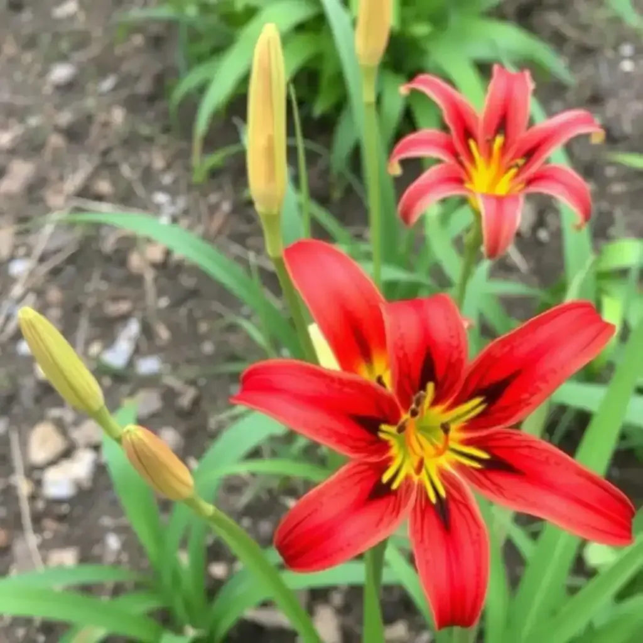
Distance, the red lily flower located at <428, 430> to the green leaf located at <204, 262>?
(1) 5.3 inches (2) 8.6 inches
(2) 8.6 inches
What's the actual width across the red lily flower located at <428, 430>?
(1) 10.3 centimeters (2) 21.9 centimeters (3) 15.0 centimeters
(3) 15.0 centimeters
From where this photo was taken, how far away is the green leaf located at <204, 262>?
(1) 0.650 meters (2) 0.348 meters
(1) 0.650 meters
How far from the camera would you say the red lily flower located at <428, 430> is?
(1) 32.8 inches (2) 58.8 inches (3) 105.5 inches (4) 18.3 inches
(4) 18.3 inches
